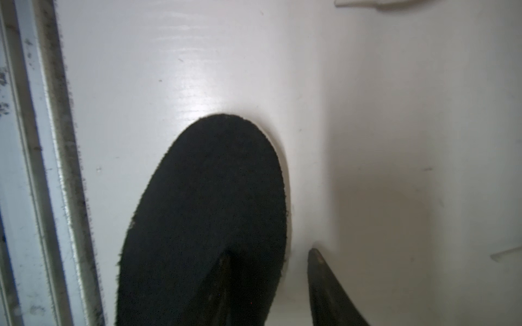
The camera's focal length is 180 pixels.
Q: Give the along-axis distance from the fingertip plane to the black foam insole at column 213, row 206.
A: 0.7 centimetres.
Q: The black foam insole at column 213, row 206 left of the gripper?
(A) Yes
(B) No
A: (A) Yes
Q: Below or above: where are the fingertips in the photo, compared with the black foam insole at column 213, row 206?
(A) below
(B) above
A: (A) below
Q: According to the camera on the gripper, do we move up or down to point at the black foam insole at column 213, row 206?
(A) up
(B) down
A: (A) up
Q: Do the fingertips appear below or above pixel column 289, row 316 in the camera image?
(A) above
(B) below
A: (A) above
